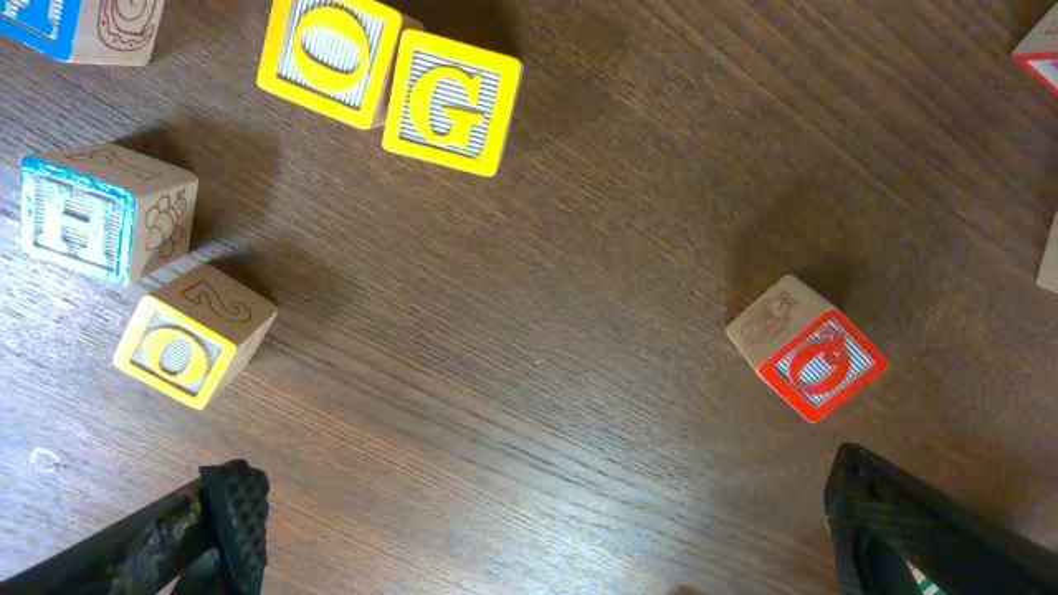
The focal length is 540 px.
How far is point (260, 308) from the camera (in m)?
0.19
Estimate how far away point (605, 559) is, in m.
0.24
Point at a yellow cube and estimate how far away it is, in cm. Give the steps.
Pixel: (457, 80)
Edge pixels: (435, 163), (464, 44)
Apparent size = sqrt((464 - 435)^2 + (163 - 44)^2) = 122 px
Physical size: about 3.1 cm
Distance from the camera = focal length * physical size / apparent size = 540 * 3.1 / 122 = 13.7 cm
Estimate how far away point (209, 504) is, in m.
0.08
